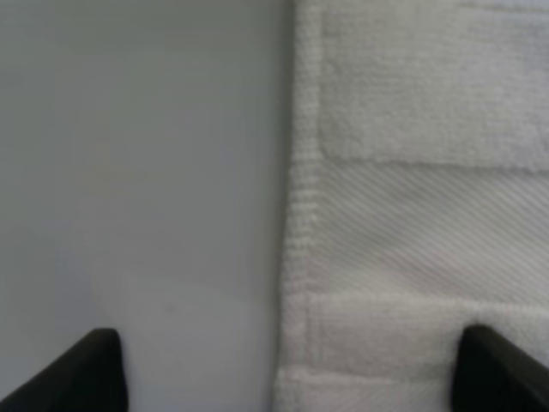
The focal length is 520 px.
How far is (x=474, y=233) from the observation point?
0.347 ft

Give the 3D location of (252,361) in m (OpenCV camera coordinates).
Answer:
(-0.005, 0.035, 0.118)

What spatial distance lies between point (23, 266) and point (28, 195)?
0.016m

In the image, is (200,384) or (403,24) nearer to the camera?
(403,24)

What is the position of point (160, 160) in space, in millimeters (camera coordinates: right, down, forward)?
(-23, -9, 103)

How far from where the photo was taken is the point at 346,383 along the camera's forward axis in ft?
0.378

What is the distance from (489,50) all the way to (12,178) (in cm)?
9.3

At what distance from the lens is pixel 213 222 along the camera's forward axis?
4.21 inches

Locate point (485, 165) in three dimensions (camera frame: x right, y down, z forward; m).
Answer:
(0.040, -0.008, 0.101)

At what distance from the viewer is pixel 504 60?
3.71 inches

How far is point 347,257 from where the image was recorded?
0.108 m

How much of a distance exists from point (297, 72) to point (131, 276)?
2.15 inches

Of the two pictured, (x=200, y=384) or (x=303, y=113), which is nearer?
(x=303, y=113)

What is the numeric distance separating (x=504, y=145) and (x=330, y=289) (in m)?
0.044

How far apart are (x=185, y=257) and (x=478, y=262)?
0.198 ft

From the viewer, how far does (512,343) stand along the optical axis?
102 mm

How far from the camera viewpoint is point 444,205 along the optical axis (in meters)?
0.104

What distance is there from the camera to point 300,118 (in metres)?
0.098

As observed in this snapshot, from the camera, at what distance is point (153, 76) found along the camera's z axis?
0.319ft
